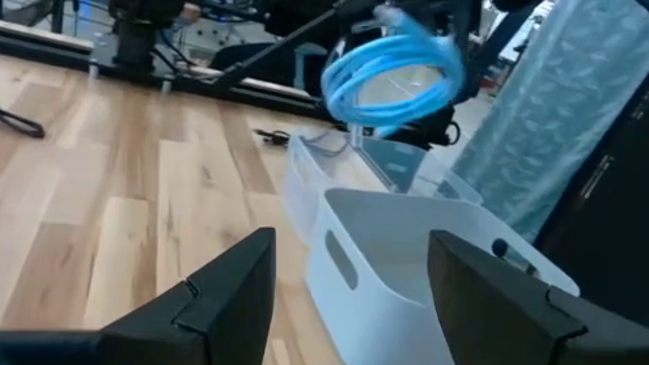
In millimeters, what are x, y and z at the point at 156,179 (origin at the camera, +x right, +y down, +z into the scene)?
(-179, -3, 446)

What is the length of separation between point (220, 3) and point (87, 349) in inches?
93.27

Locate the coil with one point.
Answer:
(397, 73)

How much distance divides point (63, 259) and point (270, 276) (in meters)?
0.280

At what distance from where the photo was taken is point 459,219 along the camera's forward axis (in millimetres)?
447

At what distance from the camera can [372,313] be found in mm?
278

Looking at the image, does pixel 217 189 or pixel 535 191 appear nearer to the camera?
pixel 217 189

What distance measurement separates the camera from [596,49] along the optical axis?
243.1cm

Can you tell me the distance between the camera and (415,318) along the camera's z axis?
26.9 centimetres

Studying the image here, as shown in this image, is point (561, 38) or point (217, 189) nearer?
point (217, 189)

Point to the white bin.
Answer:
[390,288]

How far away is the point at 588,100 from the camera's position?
8.103 feet

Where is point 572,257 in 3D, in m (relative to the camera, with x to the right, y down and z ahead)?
(1.489, 0.448, 2.563)

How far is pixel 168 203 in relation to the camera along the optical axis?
414mm

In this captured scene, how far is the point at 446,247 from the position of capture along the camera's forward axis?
93mm

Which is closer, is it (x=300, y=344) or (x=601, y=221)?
(x=300, y=344)

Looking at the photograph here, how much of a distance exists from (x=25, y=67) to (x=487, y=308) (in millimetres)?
720

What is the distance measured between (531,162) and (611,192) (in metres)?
0.481

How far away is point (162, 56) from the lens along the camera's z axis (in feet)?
2.317
